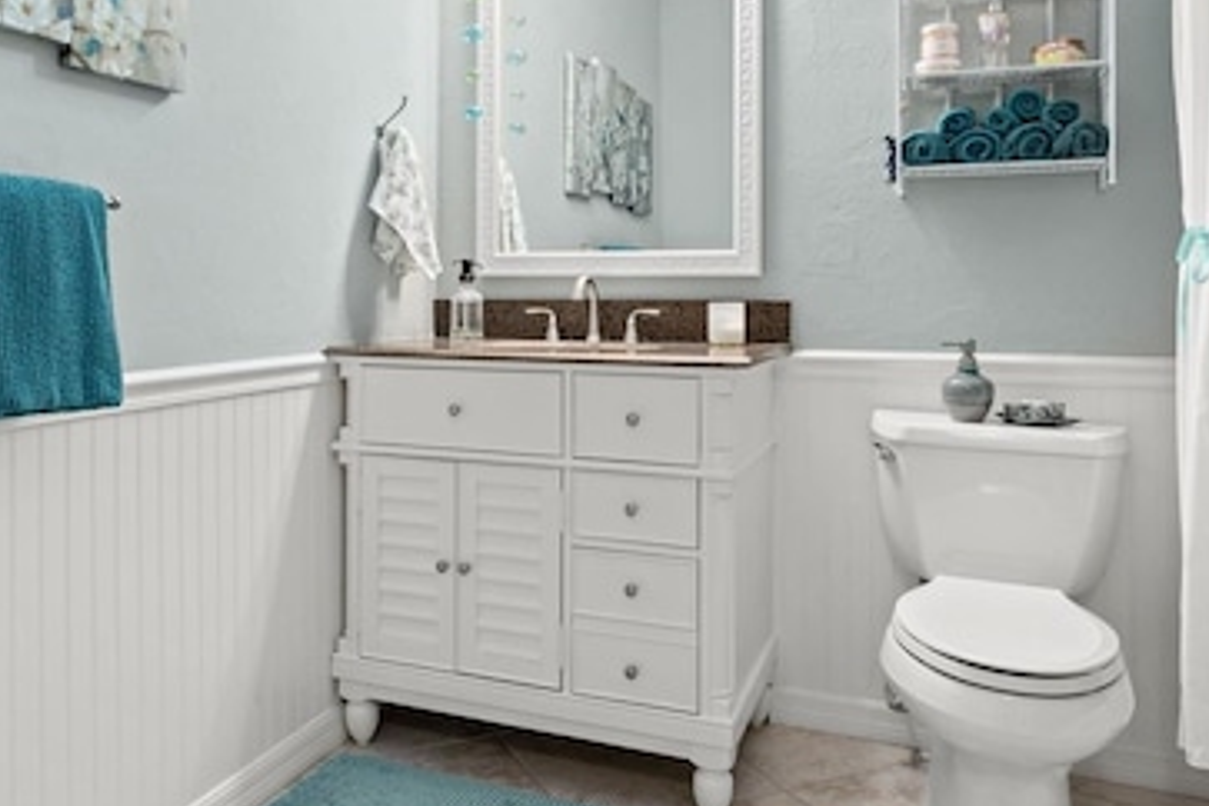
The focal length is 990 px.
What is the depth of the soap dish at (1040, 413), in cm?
212.1
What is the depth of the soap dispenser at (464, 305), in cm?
267.8
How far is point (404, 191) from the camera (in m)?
2.527
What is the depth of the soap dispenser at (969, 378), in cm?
213.5
